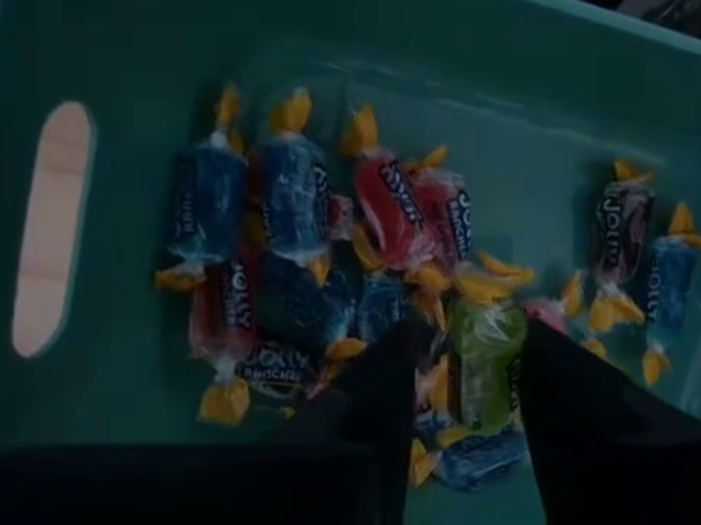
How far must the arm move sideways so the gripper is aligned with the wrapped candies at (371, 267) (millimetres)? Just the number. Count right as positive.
-21
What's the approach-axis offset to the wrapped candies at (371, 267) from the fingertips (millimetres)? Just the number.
38
